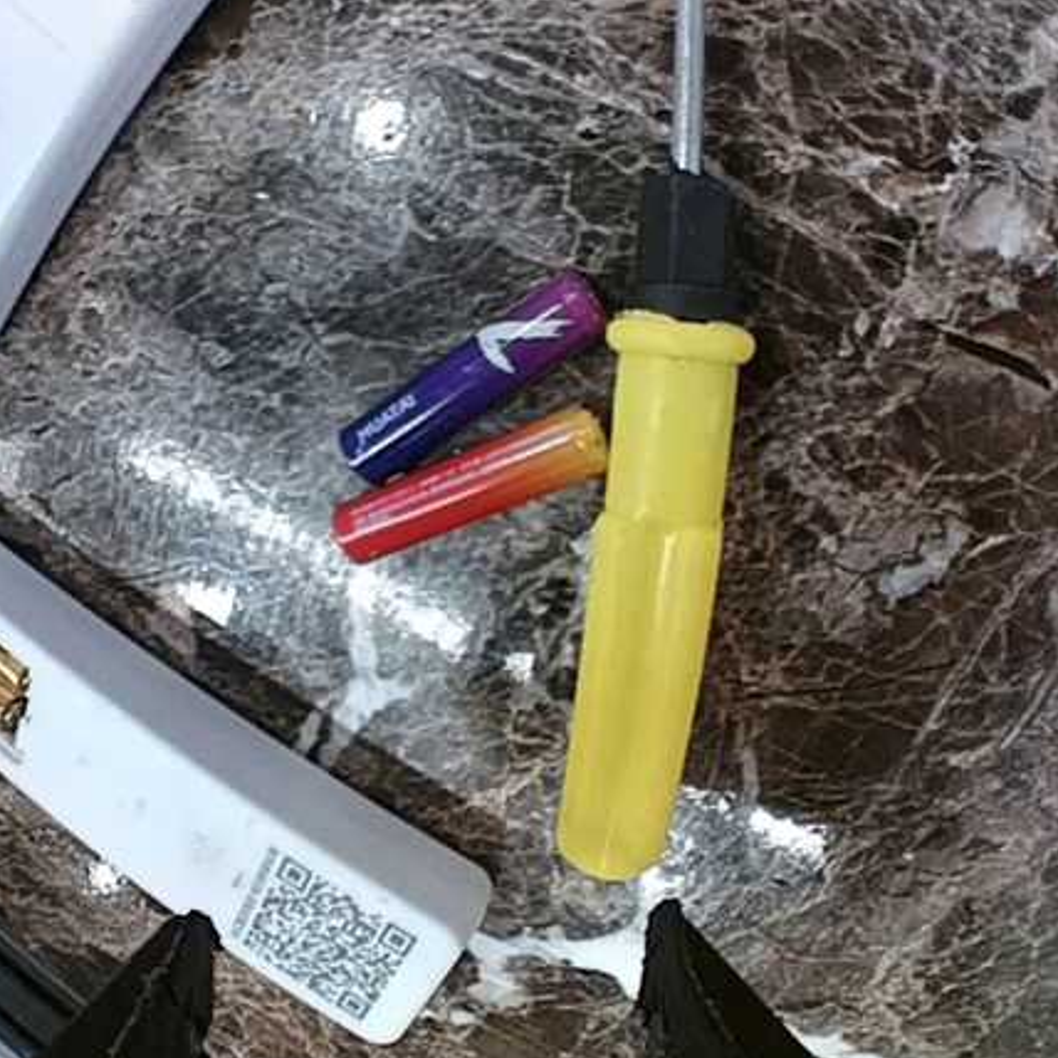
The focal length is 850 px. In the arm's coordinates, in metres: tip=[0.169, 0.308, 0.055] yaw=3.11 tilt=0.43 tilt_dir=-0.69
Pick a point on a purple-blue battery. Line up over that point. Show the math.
Purple-blue battery: pixel (559, 320)
Going straight down, the gripper lands at: (519, 798)
Offset right in the image: about 0.007 m
Offset up in the image: about 0.075 m
Image right, in the arm's axes = (cos(yaw), sin(yaw)) = (cos(3.11), sin(3.11)) = (-1.000, 0.032)
Image up, in the arm's axes = (-sin(yaw), cos(yaw)) = (-0.032, -1.000)
Move = offset right * image right + offset up * image up = 0.007 * (-1.000, 0.032) + 0.075 * (-0.032, -1.000) = (-0.009, -0.075) m
New position = tip + move = (0.169, 0.308) + (-0.009, -0.075) = (0.160, 0.233) m
Distance to move = sqrt((-0.009)^2 + (-0.075)^2) = 0.076 m
Lined up before moving (within 0.02 m)? 0.076 >= 0.02, so no
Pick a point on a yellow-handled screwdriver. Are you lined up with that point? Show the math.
Yellow-handled screwdriver: pixel (681, 347)
Going straight down, the gripper lands at: (519, 798)
Offset right in the image: about 0.024 m
Offset up in the image: about 0.072 m
Image right, in the arm's axes = (cos(yaw), sin(yaw)) = (cos(3.11), sin(3.11)) = (-1.000, 0.032)
Image up, in the arm's axes = (-sin(yaw), cos(yaw)) = (-0.032, -1.000)
Move = offset right * image right + offset up * image up = 0.024 * (-1.000, 0.032) + 0.072 * (-0.032, -1.000) = (-0.026, -0.071) m
New position = tip + move = (0.169, 0.308) + (-0.026, -0.071) = (0.143, 0.237) m
Distance to move = sqrt((-0.026)^2 + (-0.071)^2) = 0.076 m
Lined up (within 0.02 m)? 0.076 >= 0.02, so no
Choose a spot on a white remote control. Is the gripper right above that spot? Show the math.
White remote control: pixel (55, 35)
Going straight down, the gripper lands at: (519, 798)
Offset right in the image: about -0.075 m
Offset up in the image: about 0.130 m
Image right, in the arm's axes = (cos(yaw), sin(yaw)) = (cos(3.11), sin(3.11)) = (-1.000, 0.032)
Image up, in the arm's axes = (-sin(yaw), cos(yaw)) = (-0.032, -1.000)
Move = offset right * image right + offset up * image up = -0.075 * (-1.000, 0.032) + 0.130 * (-0.032, -1.000) = (0.071, -0.132) m
New position = tip + move = (0.169, 0.308) + (0.071, -0.132) = (0.240, 0.176) m
Distance to move = sqrt(0.071^2 + (-0.132)^2) = 0.150 m
Lined up (within 0.02 m)? 0.150 >= 0.02, so no
